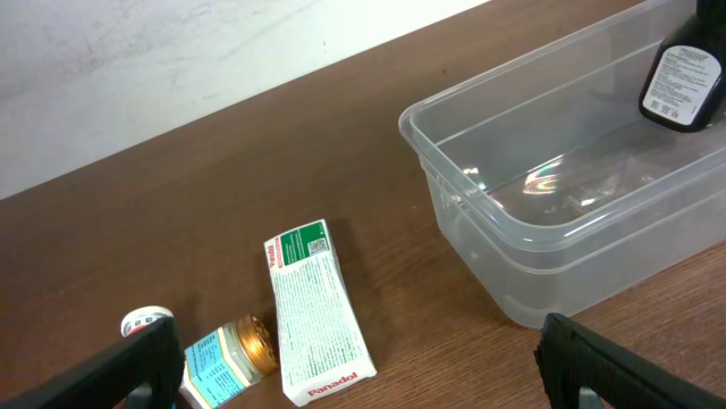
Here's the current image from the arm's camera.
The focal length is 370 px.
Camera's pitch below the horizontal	42 deg
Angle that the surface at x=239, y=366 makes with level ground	58 deg
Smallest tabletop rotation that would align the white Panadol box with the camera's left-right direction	73 deg
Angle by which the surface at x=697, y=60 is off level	85 deg
